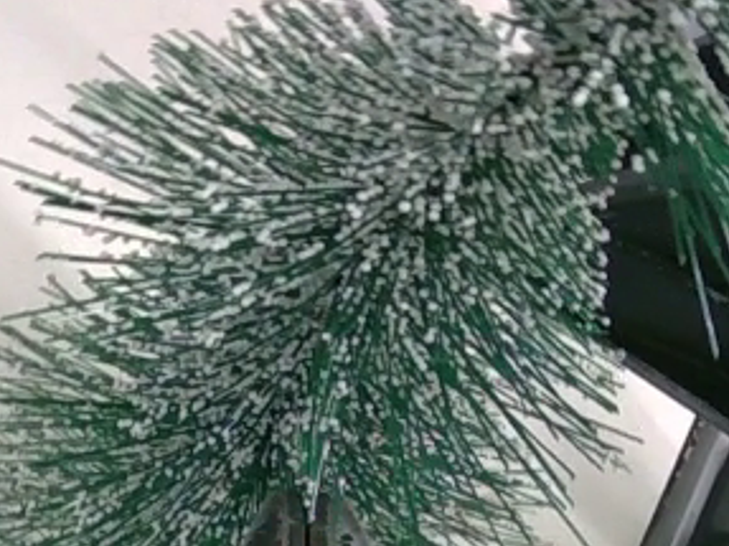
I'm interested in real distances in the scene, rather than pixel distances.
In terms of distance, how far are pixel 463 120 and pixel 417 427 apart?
0.05m

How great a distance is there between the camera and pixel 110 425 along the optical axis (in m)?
0.16

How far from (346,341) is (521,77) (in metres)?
0.05

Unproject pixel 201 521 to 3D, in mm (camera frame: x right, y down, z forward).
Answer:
(-27, 41, 161)

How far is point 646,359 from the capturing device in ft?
0.72

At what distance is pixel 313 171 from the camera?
15.0 cm

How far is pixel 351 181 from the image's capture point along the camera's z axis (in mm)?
148

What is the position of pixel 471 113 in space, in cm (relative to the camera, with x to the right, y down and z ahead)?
(1.5, -2.2, 14.4)

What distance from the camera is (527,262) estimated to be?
150mm

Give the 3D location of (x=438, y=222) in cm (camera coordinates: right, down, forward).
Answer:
(1.1, -0.7, 14.7)

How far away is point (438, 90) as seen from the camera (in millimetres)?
146

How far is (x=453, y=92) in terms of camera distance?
14.5 cm

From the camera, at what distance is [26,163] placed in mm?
443

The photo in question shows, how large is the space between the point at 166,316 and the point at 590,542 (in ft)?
1.46

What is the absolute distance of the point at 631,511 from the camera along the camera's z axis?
0.57m
